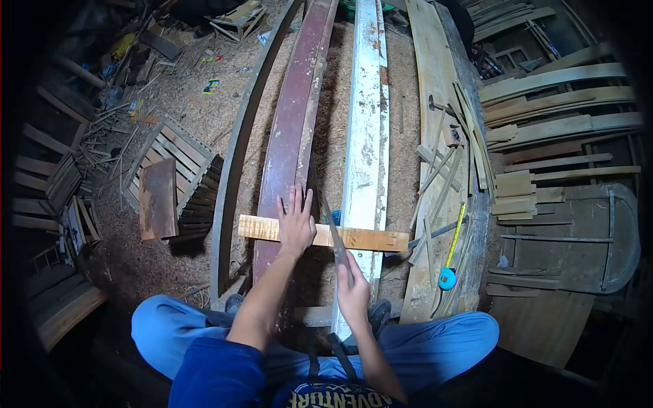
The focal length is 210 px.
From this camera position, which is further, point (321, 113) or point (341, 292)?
point (321, 113)

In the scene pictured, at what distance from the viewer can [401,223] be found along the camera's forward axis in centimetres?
111.2

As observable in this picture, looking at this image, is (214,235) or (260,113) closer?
(214,235)

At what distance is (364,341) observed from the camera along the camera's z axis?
35.0cm

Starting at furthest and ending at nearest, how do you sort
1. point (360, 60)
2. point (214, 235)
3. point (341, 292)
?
point (360, 60), point (214, 235), point (341, 292)

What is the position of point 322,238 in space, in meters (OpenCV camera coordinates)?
(-0.033, 0.078, 0.574)

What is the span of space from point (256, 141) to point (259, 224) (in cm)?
70.7

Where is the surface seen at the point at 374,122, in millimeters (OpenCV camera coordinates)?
(132, -290, 644)

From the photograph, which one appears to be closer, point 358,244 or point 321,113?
point 358,244

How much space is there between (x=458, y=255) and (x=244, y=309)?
2.528 feet

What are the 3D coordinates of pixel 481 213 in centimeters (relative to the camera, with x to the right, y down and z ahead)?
(64.1, 1.3, 74.9)

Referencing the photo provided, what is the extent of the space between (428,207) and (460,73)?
0.803 metres

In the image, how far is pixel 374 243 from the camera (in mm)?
605

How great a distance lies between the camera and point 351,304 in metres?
0.377

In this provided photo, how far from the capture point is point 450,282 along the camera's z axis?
2.113 ft

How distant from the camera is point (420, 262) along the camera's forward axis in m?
0.679

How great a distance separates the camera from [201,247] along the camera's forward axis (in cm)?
104.2

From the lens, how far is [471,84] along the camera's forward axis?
2.613 feet

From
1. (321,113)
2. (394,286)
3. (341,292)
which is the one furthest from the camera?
(394,286)

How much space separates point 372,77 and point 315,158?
0.513m

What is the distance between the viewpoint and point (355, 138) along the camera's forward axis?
627mm

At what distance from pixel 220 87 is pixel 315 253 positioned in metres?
1.207

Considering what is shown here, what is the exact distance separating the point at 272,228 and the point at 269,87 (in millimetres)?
1034
